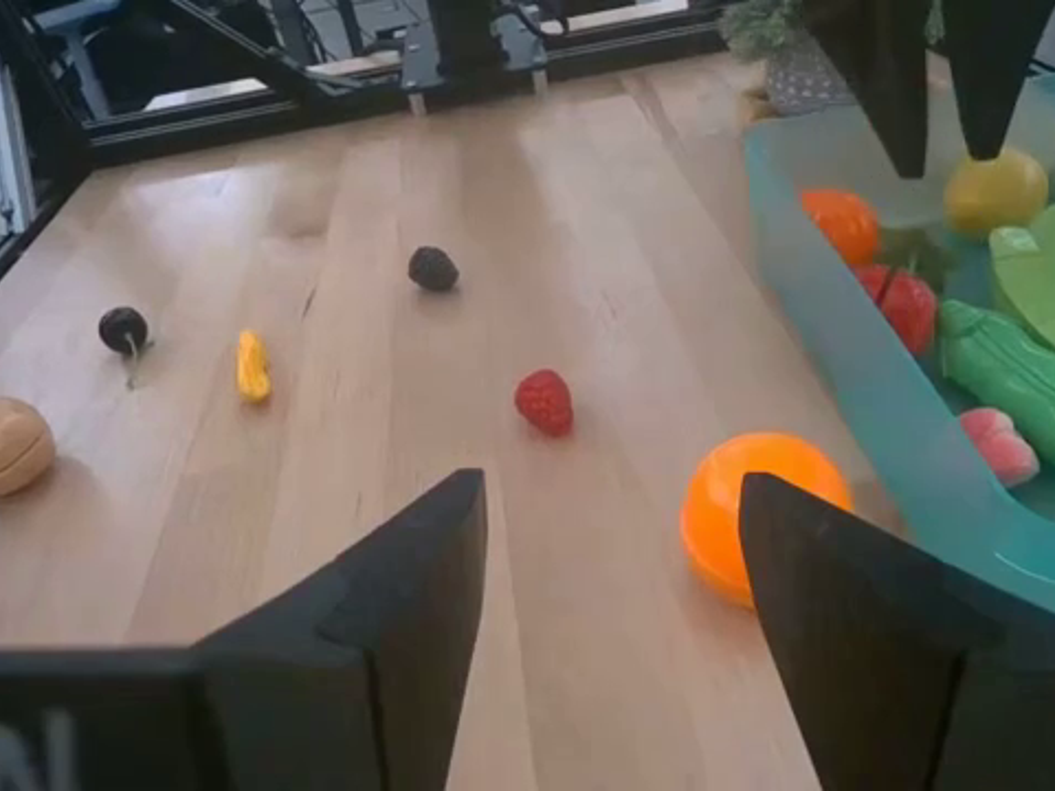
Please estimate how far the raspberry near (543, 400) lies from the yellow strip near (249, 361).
16.2cm.

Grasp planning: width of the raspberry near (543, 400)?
2.5cm.

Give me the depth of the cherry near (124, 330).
38.4cm.

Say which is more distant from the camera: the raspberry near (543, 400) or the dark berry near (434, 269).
The dark berry.

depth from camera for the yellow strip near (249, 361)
35.8cm.

